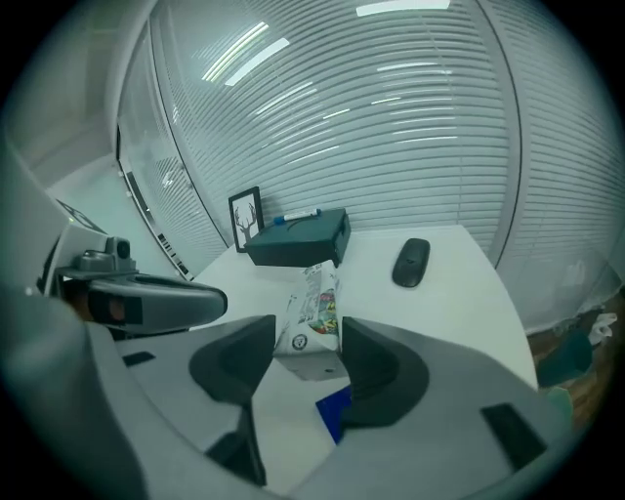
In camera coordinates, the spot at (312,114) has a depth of 27.0 cm.
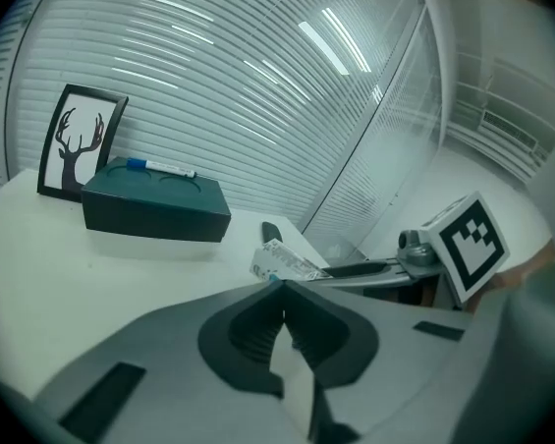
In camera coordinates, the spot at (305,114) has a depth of 36.0 cm.
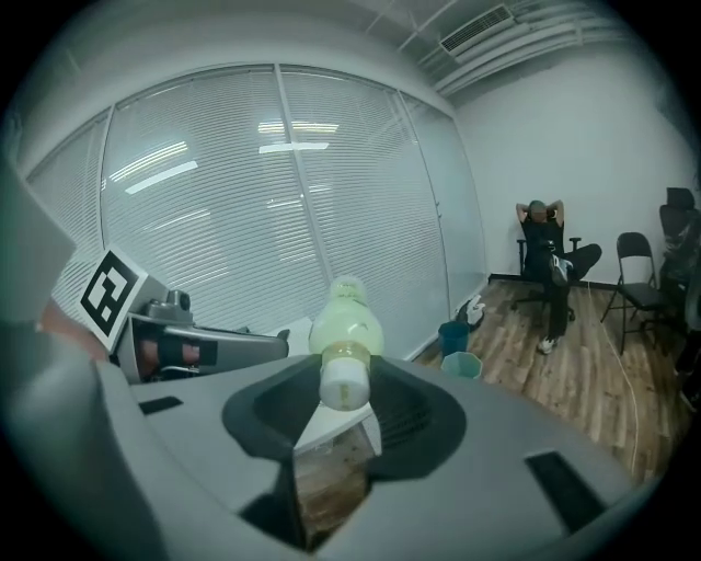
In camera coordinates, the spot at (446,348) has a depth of 102.7 cm.
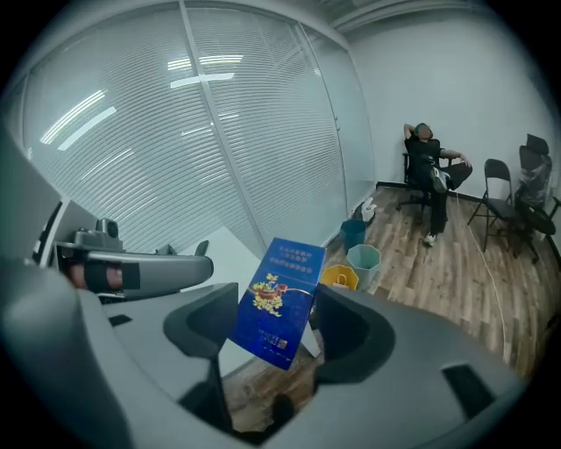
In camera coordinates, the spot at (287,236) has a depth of 99.3 cm.
